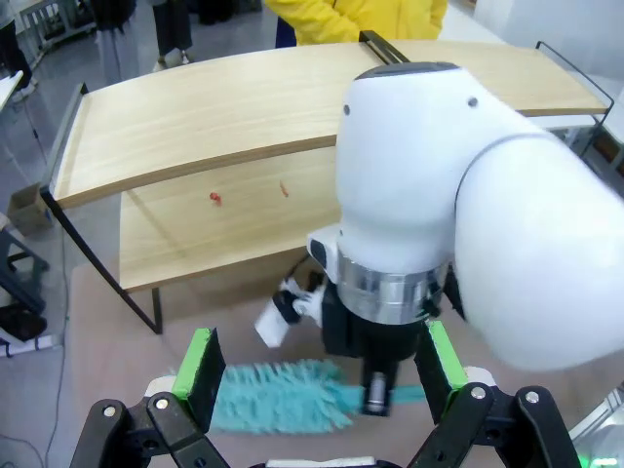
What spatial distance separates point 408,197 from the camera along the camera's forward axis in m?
0.194

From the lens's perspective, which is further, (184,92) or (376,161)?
(184,92)

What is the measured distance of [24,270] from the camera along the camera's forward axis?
132.7cm

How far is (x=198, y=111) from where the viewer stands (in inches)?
13.58

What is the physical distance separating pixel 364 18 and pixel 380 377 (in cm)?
69.4

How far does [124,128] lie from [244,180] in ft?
0.738

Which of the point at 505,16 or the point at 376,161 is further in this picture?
the point at 505,16

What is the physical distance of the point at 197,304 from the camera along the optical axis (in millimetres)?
585

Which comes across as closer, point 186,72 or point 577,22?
point 186,72

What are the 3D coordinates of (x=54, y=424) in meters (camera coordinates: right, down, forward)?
(-1.027, 0.739, 0.997)

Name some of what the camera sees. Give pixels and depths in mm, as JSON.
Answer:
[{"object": "duster", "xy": [284, 396], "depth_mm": 396}, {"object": "shelves", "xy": [194, 128], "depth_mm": 330}]

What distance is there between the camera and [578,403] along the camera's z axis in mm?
480

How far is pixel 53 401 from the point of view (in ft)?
3.449

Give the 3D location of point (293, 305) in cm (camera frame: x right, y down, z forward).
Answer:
(-1.7, 6.3, 33.4)

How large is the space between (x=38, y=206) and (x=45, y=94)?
164.9 centimetres

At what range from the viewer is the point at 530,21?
1.333 metres

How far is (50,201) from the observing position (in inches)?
10.49

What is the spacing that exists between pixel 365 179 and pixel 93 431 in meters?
0.181
